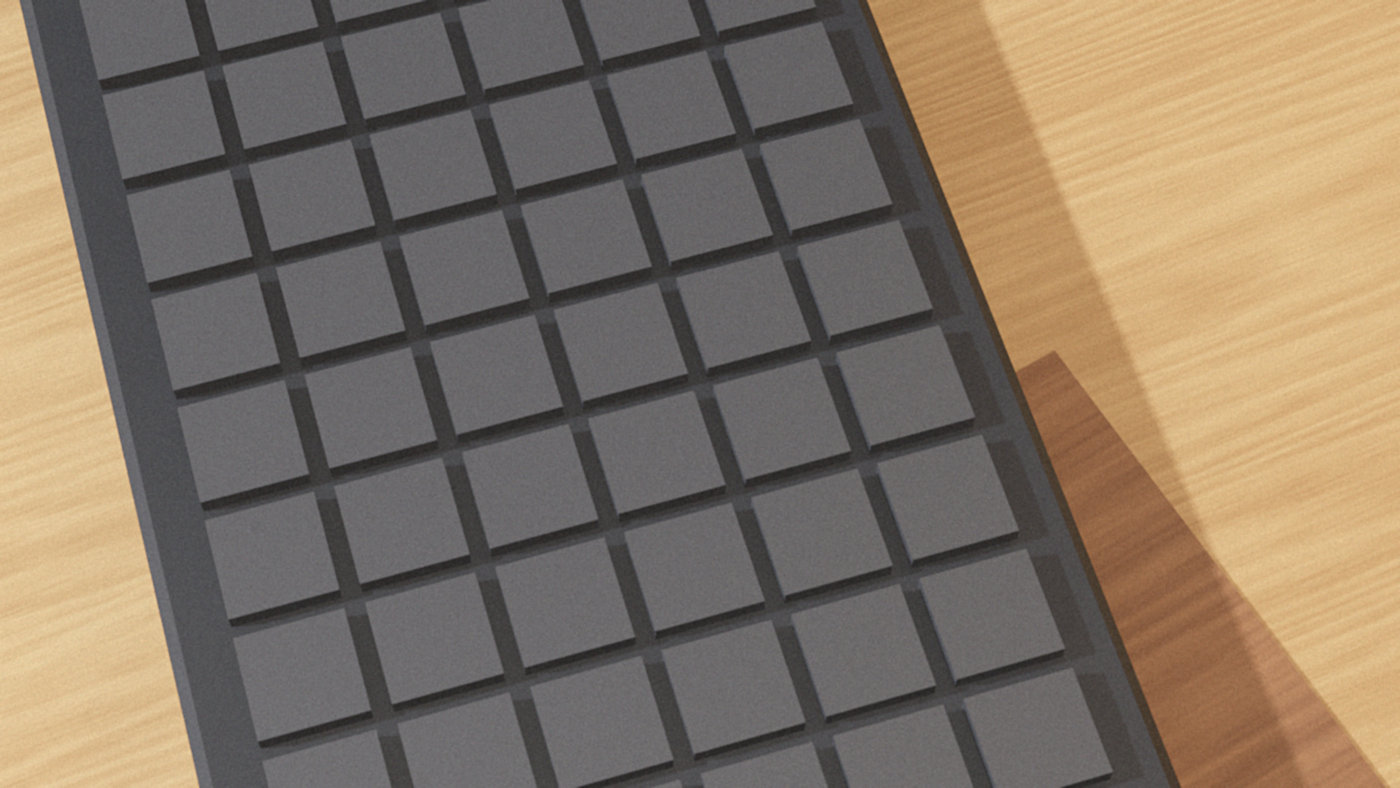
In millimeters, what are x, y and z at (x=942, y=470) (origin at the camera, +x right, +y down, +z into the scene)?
(35, 11, 409)

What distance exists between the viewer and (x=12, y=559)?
1.385ft

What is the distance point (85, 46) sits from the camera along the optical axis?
0.447 m

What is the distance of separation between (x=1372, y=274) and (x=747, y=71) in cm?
10.3

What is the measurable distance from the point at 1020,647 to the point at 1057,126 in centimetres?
10.0

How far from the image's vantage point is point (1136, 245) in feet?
1.466

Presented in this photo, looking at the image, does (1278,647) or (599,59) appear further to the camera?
(599,59)

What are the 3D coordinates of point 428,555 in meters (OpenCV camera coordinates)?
(-0.039, 0.023, 0.403)

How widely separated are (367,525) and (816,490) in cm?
6.4

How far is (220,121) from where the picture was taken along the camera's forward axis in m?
0.441

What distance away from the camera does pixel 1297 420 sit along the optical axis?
432mm

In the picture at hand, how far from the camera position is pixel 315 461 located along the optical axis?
1.356 feet

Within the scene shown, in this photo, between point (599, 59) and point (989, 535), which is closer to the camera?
point (989, 535)

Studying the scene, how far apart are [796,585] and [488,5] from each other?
11.0 centimetres

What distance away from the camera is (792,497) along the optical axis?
1.335 feet

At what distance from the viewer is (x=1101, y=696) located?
15.58 inches

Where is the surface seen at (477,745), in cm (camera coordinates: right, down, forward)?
(-3.1, 4.8, 39.0)

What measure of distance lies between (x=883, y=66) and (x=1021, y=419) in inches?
2.56

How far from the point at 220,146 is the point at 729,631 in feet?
0.367

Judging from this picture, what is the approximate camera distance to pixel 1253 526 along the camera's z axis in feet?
1.391
